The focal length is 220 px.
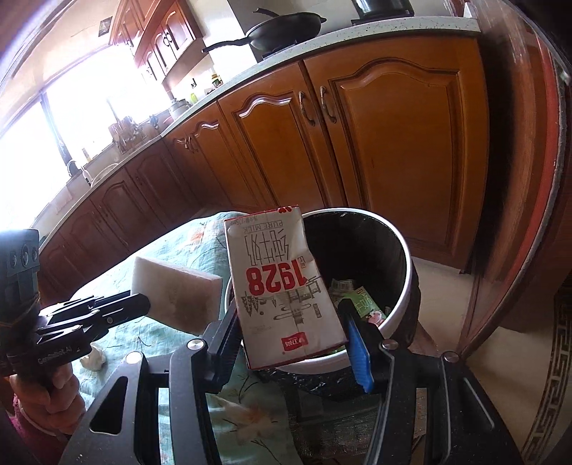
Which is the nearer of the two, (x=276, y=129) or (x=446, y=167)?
(x=446, y=167)

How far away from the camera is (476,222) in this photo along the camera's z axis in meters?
0.458

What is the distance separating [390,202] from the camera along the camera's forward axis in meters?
0.628

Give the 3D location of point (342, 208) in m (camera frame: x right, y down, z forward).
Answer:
(0.066, -0.046, 0.273)

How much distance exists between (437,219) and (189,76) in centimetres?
219.1

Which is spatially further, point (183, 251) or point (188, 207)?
point (188, 207)

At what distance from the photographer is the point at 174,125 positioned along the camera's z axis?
106.7 centimetres

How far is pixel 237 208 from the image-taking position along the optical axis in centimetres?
133.3

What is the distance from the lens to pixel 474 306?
0.475m

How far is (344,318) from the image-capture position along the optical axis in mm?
96

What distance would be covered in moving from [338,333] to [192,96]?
172.1cm

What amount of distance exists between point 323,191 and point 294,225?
69.6cm

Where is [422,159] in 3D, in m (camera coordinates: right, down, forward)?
(0.336, -0.219, 0.462)

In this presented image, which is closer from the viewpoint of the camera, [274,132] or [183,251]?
[183,251]

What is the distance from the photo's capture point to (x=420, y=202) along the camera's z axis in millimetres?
554

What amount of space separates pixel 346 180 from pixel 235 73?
2.967 ft

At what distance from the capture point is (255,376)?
0.218 m
